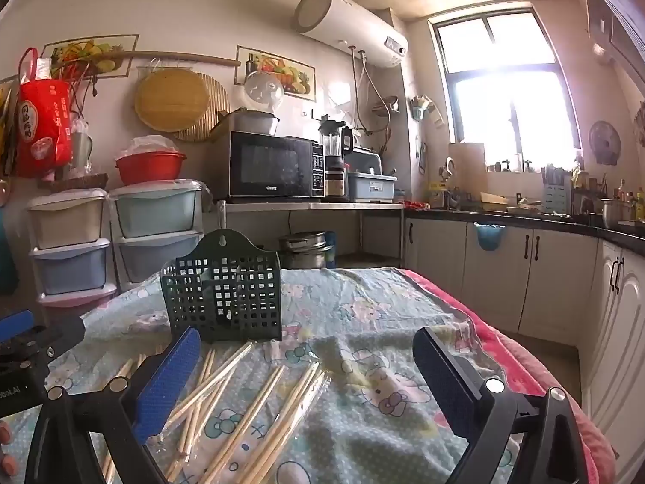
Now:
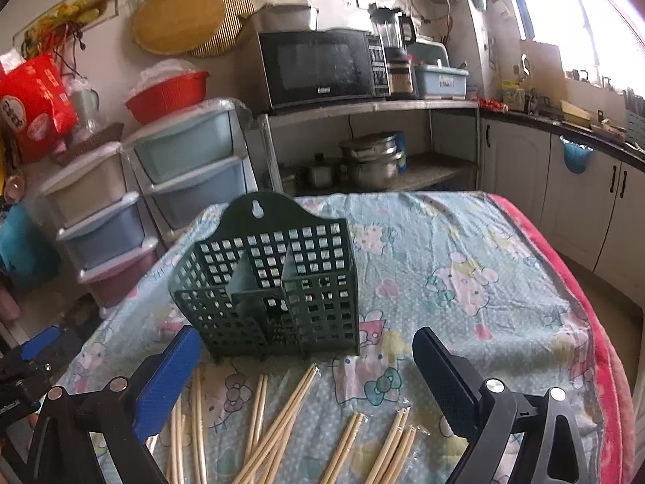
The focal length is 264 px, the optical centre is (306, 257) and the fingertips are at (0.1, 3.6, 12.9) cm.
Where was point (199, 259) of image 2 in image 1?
[176, 271]
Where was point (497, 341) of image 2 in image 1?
[384, 330]
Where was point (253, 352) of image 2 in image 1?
[205, 337]
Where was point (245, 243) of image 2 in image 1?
[210, 263]
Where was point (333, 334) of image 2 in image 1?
[263, 321]
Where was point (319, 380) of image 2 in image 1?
[253, 351]
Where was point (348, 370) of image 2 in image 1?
[274, 345]
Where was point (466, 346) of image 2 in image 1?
[360, 333]
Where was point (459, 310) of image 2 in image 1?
[356, 321]
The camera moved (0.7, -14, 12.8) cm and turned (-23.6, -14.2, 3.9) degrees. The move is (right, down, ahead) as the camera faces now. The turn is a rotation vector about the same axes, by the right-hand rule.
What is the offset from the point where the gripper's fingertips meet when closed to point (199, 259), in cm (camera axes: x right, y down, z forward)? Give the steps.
Match in image 1: (176, 271)
Lens distortion: small
Without the rotation = (176, 271) rotated by (23.6, 14.2, -3.9) degrees = (243, 168)
Parallax in y = 168 - 259 = -91 px
Pixels from centre = 168 - 257 = -89 px
Depth = (focal length × move down - pixels from centre × move ahead) / parallax = (264 × (-14) - (-89) × 12.8) / (-91) = (-3696 - (-1139.2)) / (-91) = -2556.8 / (-91) = 28.1 cm
Right of the camera ≈ -12.1 cm
Down from the camera ≈ 0.3 cm
From the fingertips = (right, down, depth) - fingertips = (-12.1, 0.3, 28.1) - (0.1, 3.6, 12.9) = (-12.2, -3.3, 15.2) cm
Would closing now pinch that exact spot? no
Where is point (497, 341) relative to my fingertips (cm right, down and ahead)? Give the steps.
Match in image 1: (384, 330)
Lens distortion: too large to triangulate
Estimated depth ≈ 21.3 cm
Right of the camera ≈ 20.1 cm
Down from the camera ≈ 8.9 cm
From the fingertips = (right, down, depth) - fingertips = (20.1, 8.9, 21.3) - (0.1, 3.6, 12.9) = (20.0, 5.3, 8.4) cm
Would closing now pinch that exact spot? no
